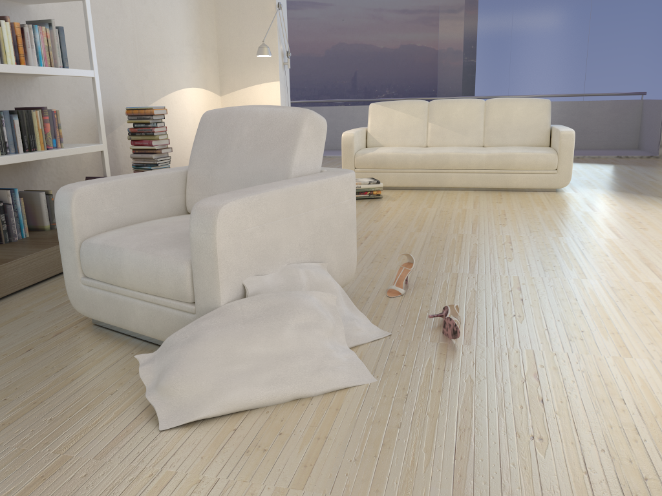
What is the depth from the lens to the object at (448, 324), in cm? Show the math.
Edge pixels: (451, 304), (451, 339)
Physical span across the line of sight ≈ 13.4 cm
Span in the image = 339 - 304 = 35 px
Focal length ≈ 570 px
Depth = focal length × physical span / span in the image = 570 × 13.4 / 35 = 218.2 cm
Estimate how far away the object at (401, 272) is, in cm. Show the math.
Edge pixels: (410, 254), (394, 297)
Physical span across the line of sight ≈ 21.7 cm
Span in the image = √((410 - 394)² + (297 - 254)²) = 46 px
Depth = focal length × physical span / span in the image = 570 × 21.7 / 46 = 268.9 cm
